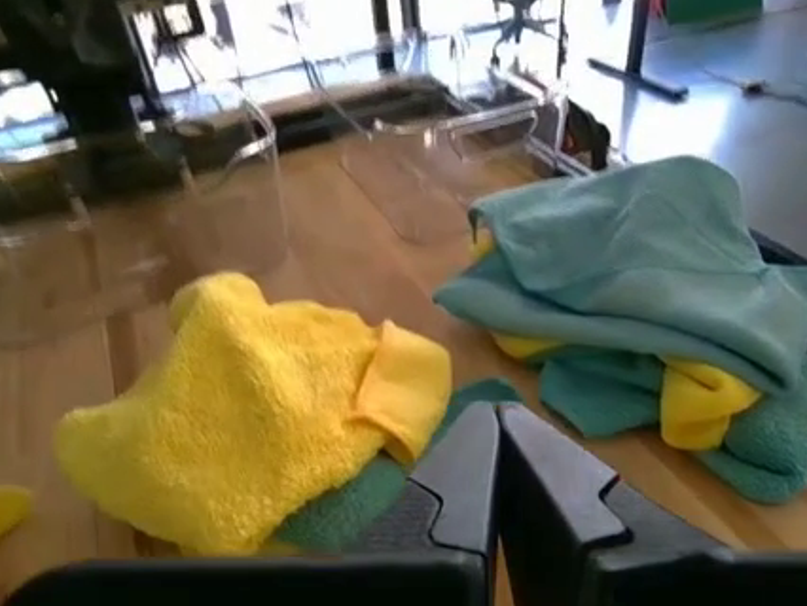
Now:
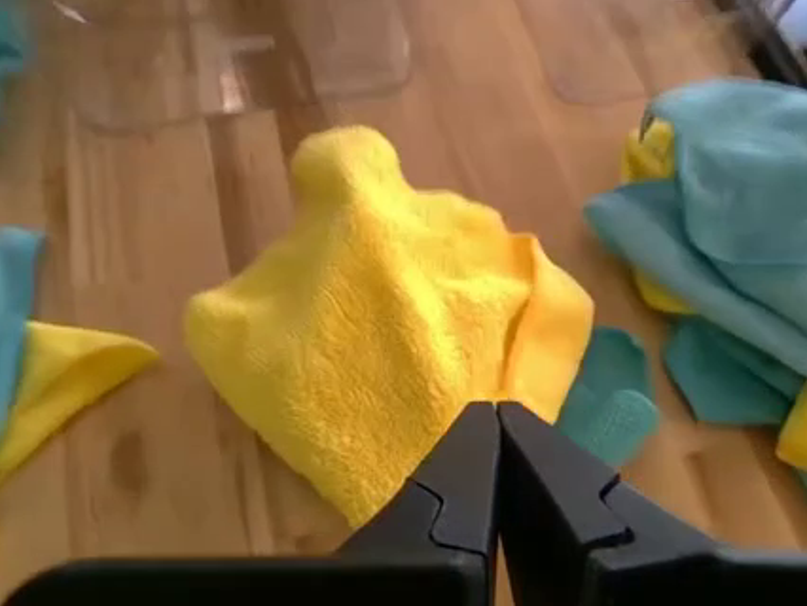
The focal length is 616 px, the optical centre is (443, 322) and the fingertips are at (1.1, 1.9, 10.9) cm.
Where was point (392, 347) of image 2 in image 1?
[238, 389]
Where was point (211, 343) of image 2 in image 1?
[75, 440]
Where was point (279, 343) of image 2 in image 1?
[134, 416]
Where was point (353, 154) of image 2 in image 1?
[213, 280]
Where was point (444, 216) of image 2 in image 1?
[298, 312]
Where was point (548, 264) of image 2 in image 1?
[396, 329]
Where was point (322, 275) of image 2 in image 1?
[175, 350]
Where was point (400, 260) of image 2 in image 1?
[245, 326]
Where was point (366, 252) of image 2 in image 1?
[213, 324]
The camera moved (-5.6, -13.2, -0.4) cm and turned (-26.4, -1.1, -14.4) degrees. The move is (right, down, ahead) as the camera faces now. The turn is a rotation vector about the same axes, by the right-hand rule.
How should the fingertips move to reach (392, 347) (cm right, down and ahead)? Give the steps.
Same point in image 1: (238, 389)
Lens distortion: small
With the camera's turn undone = (238, 389) rotated by (26.4, 1.1, 14.4) degrees = (262, 41)
Parallax in y = 41 - 347 = -306 px
Pixels from centre = 41 - 322 = -281 px
Depth = (focal length × move down - pixels from centre × move ahead) / parallax = (616 × (-13.2) - (-281) × (-0.4)) / (-306) = (-8131.2 - 112.4) / (-306) = -8243.6 / (-306) = 26.9 cm
Right of the camera = (x - centre x) × depth / focal length = (392 - 443) × 26.9 / 616 = -2.2 cm
Down from the camera = (y - centre y) × depth / focal length = (347 - 322) × 26.9 / 616 = 1.1 cm
Offset = (right, down, depth) - fingertips = (-2.2, 1.1, 26.9) - (1.1, 1.9, 10.9) = (-3.3, -0.8, 16.0) cm
Would the fingertips close on that exact spot? no
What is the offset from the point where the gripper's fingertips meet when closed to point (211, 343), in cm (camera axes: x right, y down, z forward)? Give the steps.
Same point in image 1: (75, 440)
Lens distortion: small
With the camera's turn undone = (75, 440) rotated by (26.4, 1.1, 14.4) degrees = (90, 53)
Parallax in y = 53 - 343 = -290 px
Pixels from centre = 53 - 322 = -269 px
Depth = (focal length × move down - pixels from centre × move ahead) / parallax = (616 × (-13.2) - (-269) × (-0.4)) / (-290) = (-8131.2 - 107.6) / (-290) = -8238.8 / (-290) = 28.4 cm
Right of the camera = (x - centre x) × depth / focal length = (211 - 443) × 28.4 / 616 = -10.7 cm
Down from the camera = (y - centre y) × depth / focal length = (343 - 322) × 28.4 / 616 = 1.0 cm
Offset = (right, down, depth) - fingertips = (-10.7, 1.0, 28.4) - (1.1, 1.9, 10.9) = (-11.8, -0.9, 17.5) cm
Would the fingertips close on that exact spot? no
